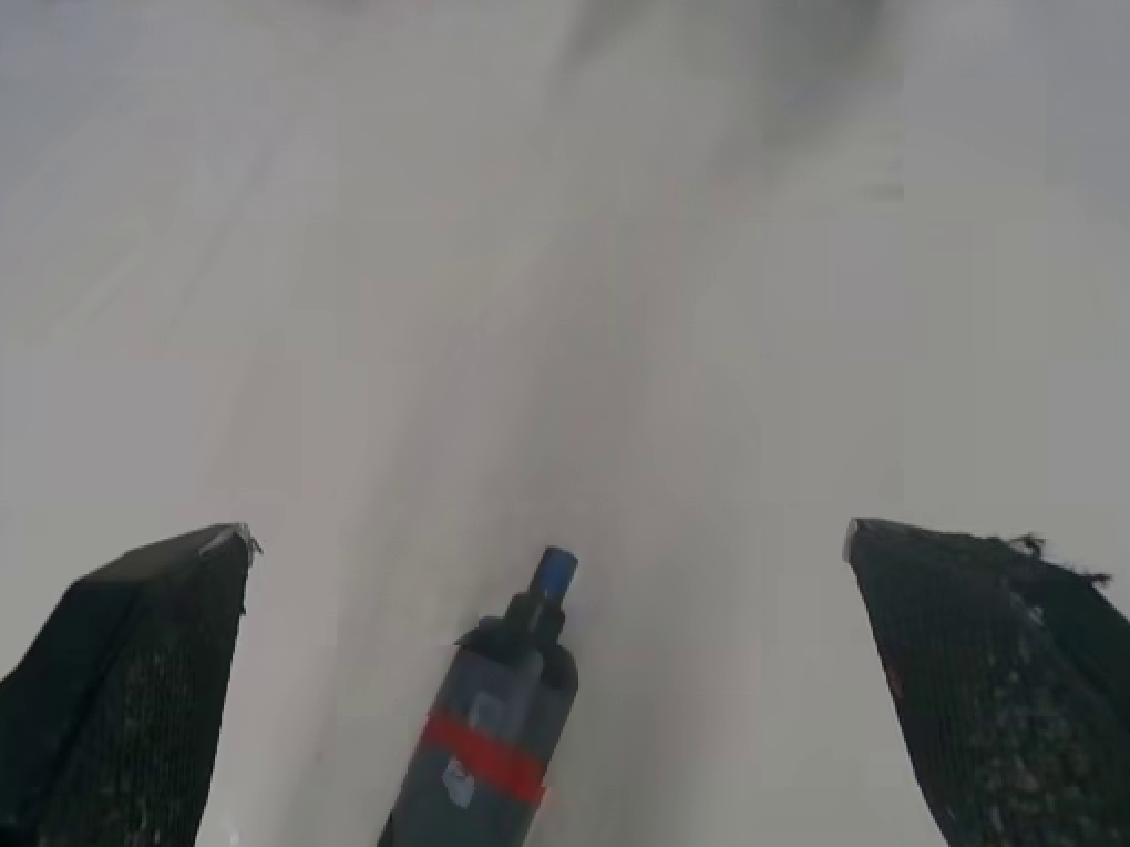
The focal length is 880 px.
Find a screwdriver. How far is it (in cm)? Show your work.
Location: (473, 814)
Edges: (411, 762), (535, 809)
Apparent span = √((535 - 411)² + (809 - 762)²) = 133 px
Physical span ≈ 3.2 cm
Depth = focal length · physical span / apparent span = 880 · 3.2 / 133 = 21.2 cm
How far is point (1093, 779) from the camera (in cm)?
6.3
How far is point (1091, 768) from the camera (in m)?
0.063
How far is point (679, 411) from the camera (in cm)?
26.9
